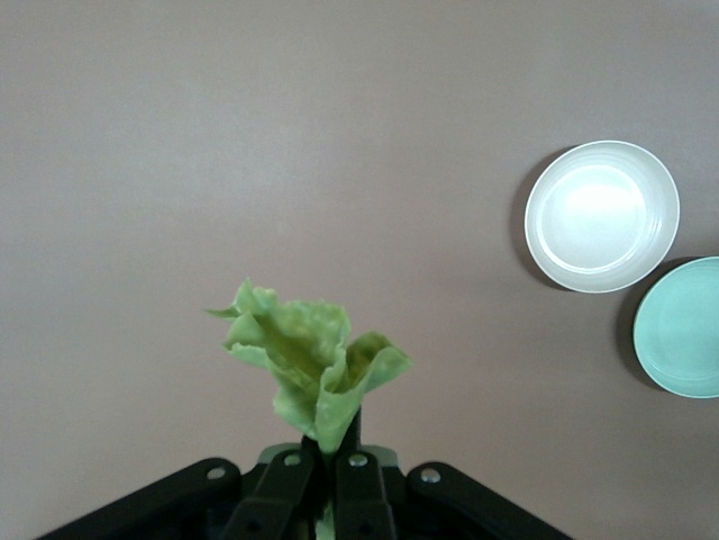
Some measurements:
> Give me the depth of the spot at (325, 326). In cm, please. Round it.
About 14 centimeters
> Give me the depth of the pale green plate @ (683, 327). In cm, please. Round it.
About 60 centimeters
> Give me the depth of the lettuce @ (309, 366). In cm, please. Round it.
About 14 centimeters
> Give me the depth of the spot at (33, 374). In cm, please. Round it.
About 66 centimeters
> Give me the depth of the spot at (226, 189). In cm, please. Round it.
About 60 centimeters
